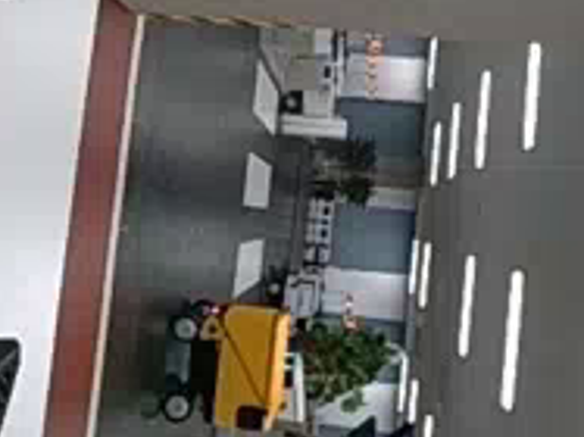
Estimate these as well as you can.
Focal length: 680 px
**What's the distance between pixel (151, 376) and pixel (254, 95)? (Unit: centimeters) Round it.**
Roughly 357 cm.

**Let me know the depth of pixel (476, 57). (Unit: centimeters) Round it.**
Roughly 949 cm.

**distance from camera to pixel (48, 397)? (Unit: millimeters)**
Roughly 2702 mm.

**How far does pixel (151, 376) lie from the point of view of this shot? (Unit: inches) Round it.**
Roughly 166 in.

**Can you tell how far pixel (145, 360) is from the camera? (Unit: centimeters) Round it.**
Roughly 401 cm.

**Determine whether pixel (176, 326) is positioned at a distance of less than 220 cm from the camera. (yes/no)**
No.

